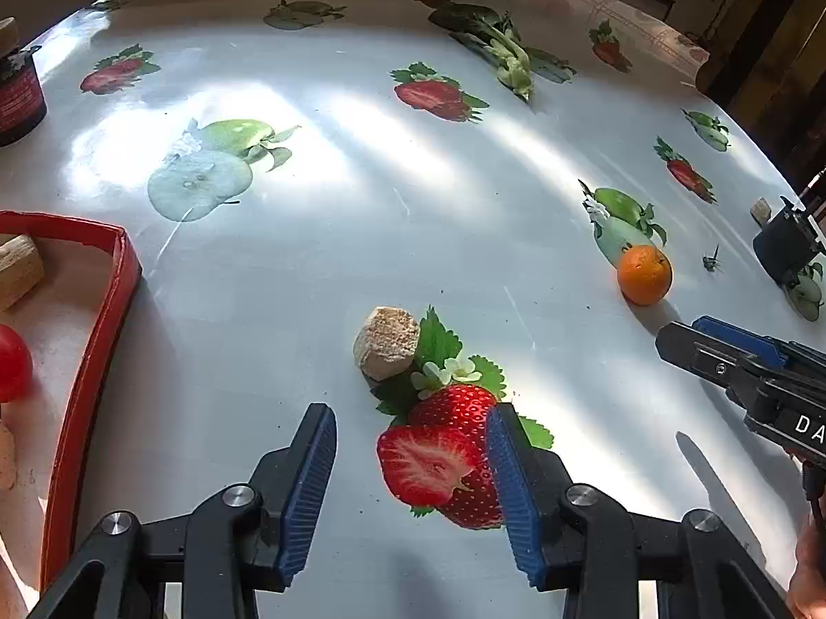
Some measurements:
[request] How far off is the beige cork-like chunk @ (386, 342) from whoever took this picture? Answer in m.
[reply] Roughly 0.161 m.
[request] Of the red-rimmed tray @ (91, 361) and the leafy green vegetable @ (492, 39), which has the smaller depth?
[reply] The red-rimmed tray is nearer the lens.
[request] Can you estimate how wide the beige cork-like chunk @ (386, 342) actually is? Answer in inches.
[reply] Approximately 0.9 in.
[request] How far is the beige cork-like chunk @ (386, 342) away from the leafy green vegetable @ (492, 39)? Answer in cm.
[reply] ~36.0 cm
